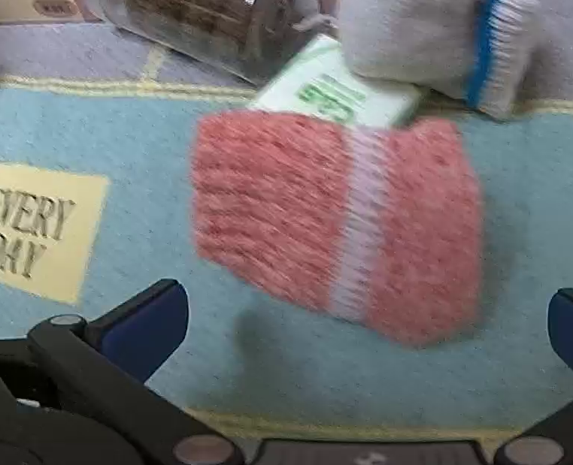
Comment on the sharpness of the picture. Soft and slightly blurry.
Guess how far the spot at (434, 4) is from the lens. 150 mm
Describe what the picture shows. A gripper's dark jaws reach over a blue-green mat with a pinkish-red textured fabric item on it, near a green and white packet, a grey-white cloth item with a blue band, and a brownish see-through container or bag.
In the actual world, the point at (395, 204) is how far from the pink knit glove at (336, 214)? 16 mm
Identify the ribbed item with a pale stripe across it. It is a pinkish-red piece of knitted or terry-like fabric, folded or lying flat.
